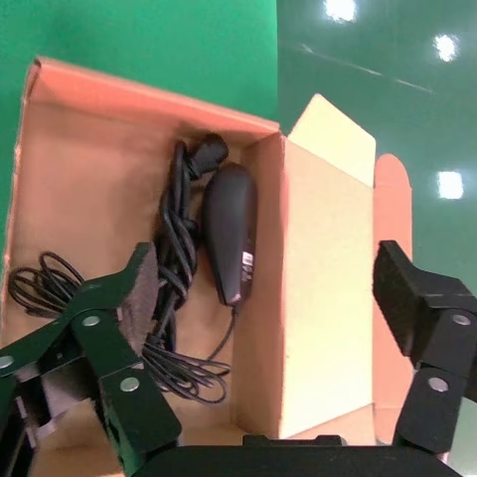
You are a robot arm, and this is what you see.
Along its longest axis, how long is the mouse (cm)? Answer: About 10.3 cm
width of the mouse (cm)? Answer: About 3.8 cm
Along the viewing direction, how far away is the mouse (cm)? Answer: About 31.1 cm
